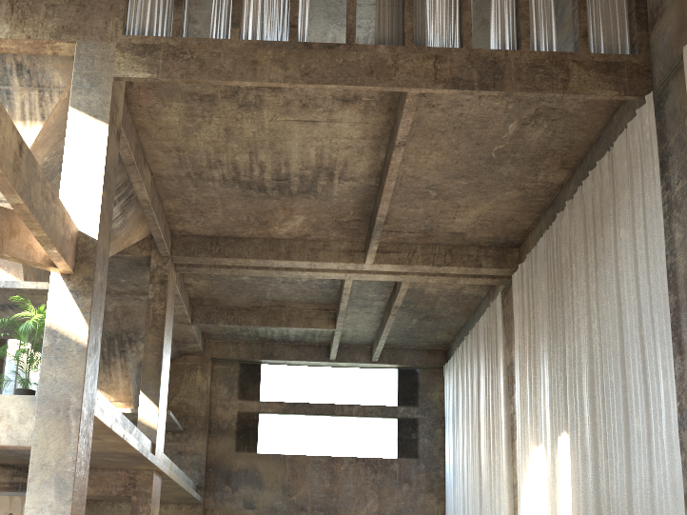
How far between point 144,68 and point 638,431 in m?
8.97

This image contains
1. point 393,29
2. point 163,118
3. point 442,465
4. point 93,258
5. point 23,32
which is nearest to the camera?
point 93,258

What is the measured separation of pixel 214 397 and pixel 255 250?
9753 millimetres

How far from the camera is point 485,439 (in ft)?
69.8

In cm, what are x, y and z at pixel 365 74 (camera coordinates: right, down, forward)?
(32, -267, 1291)

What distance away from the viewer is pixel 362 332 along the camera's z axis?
88.2 feet

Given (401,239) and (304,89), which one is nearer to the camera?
(304,89)

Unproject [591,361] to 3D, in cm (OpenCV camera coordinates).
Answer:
(416, 176, 1420)

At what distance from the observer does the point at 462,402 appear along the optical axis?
964 inches

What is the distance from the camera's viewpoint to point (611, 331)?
13381 mm

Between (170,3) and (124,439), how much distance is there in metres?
7.02

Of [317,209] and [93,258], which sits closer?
[93,258]

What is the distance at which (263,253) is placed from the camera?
64.3 ft

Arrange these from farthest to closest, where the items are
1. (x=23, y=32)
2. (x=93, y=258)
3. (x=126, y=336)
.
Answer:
(x=126, y=336) > (x=23, y=32) > (x=93, y=258)

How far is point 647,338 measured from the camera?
12.0 m

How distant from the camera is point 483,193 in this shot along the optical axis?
57.2 ft

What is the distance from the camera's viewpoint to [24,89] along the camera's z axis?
13.3m

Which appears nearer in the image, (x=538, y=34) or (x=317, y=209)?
(x=538, y=34)

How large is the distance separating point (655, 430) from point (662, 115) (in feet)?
14.9

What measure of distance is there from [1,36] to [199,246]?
7633 mm

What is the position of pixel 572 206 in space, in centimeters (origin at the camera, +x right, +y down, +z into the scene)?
(420, -91, 1595)

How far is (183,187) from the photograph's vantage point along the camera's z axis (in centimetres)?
1731

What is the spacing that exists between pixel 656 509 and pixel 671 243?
3.68 m
